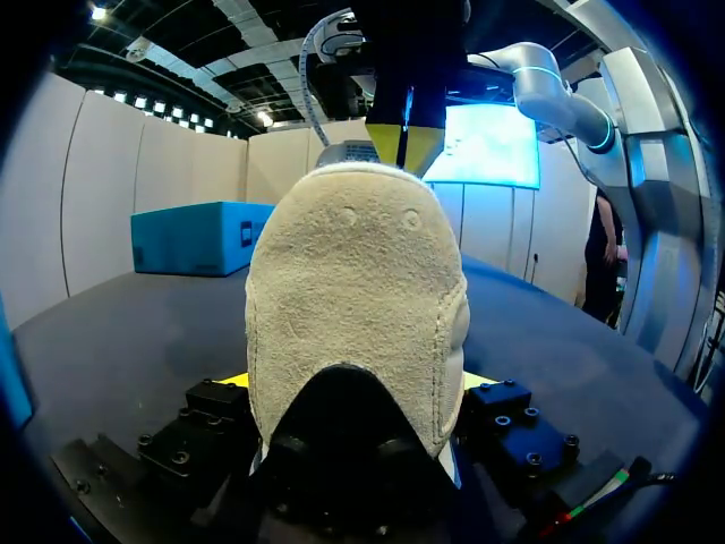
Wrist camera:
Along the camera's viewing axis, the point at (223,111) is four hundred thirteen centimetres out.
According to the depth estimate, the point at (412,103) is eleven centimetres from the camera.
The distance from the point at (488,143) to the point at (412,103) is one hundred seventy-two centimetres.
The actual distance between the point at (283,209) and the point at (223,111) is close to six hundred sixty-six centimetres.
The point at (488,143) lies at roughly one hundred thirty-three centimetres from the camera.
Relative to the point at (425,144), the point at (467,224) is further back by one hundred ninety-six centimetres.
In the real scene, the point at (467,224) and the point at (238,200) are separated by two hundred fifty-eight centimetres, point to point.
